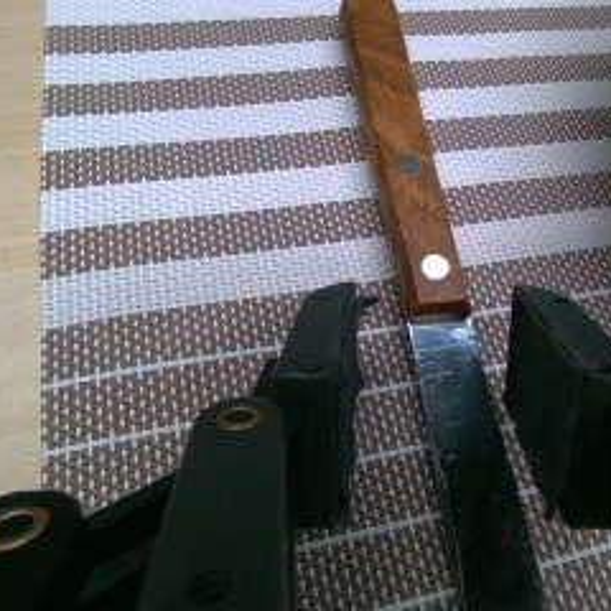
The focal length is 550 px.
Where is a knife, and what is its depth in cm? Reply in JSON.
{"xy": [500, 584], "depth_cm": 8.2}
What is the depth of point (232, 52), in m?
0.150
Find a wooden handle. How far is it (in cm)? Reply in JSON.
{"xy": [398, 141], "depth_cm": 12.9}
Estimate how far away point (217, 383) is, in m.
0.107
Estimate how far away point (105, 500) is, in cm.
9.4
